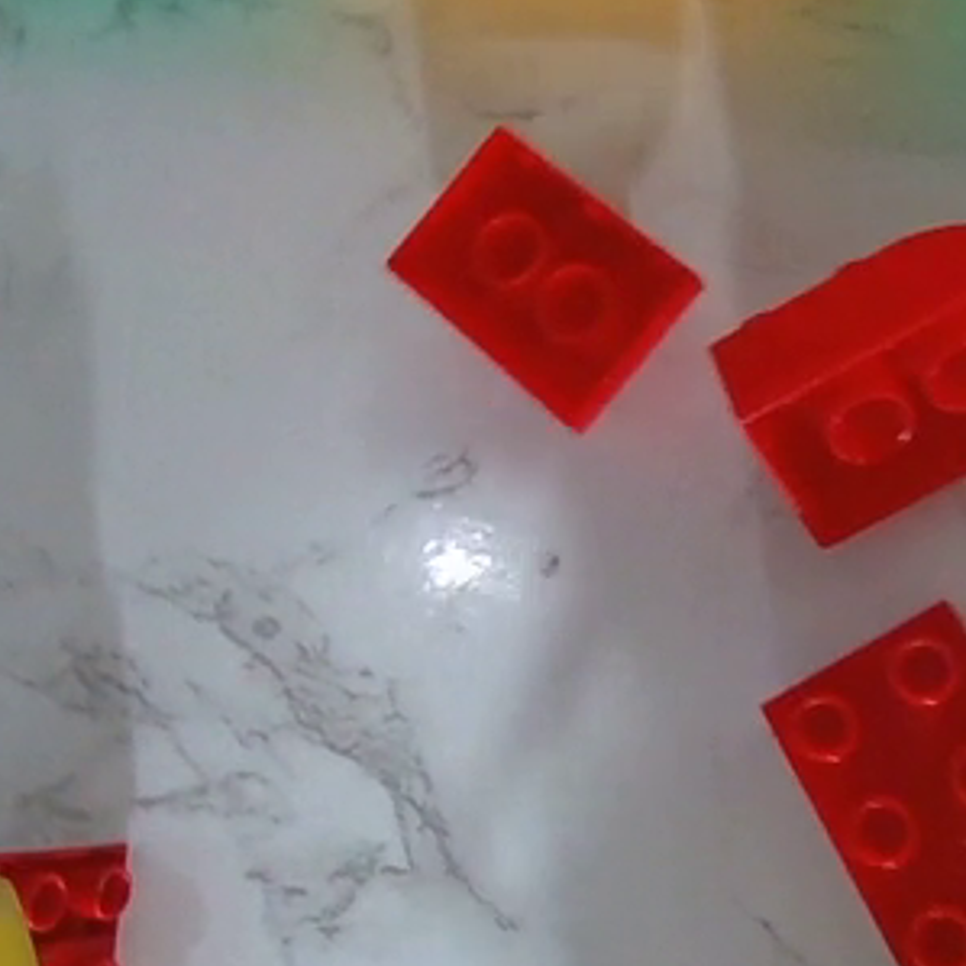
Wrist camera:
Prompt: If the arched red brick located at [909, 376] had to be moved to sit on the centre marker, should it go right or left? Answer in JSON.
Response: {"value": "left"}

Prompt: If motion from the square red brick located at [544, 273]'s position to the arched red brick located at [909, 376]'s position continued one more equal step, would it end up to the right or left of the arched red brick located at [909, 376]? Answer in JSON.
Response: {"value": "right"}

